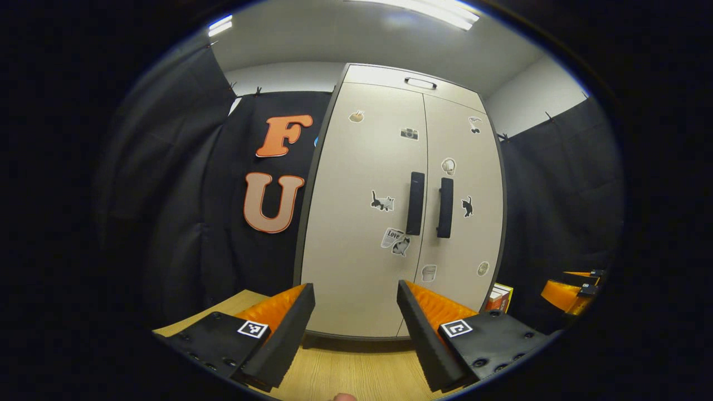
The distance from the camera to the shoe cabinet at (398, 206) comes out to 374 mm.
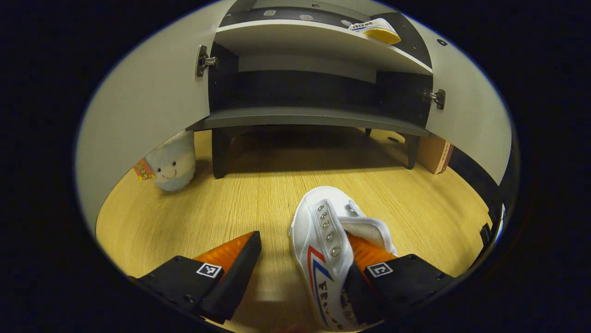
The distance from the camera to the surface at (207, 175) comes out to 264 mm.
